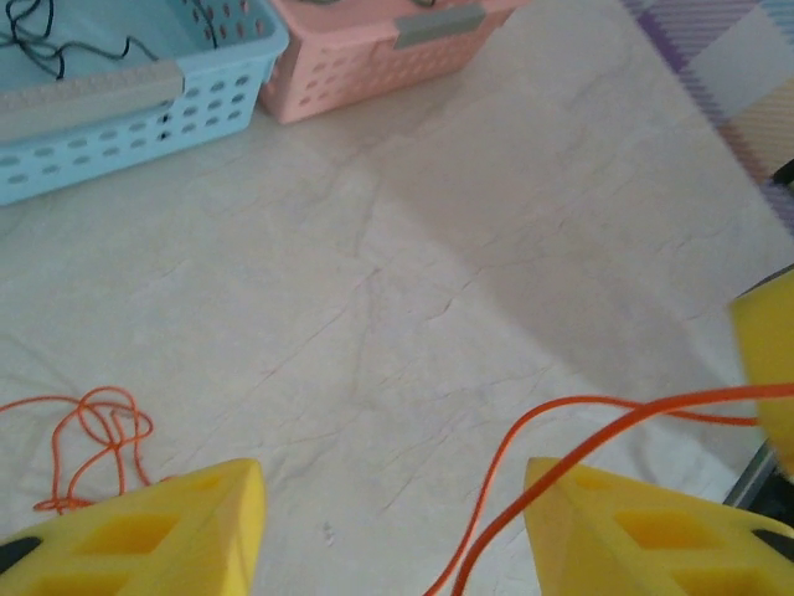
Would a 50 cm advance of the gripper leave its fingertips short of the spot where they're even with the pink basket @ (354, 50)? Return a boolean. False
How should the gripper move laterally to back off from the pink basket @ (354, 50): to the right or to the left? Right.
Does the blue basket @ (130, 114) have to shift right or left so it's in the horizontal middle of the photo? Right.
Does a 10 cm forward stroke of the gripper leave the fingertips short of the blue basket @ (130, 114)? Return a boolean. True
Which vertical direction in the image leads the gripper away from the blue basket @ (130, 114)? Down.
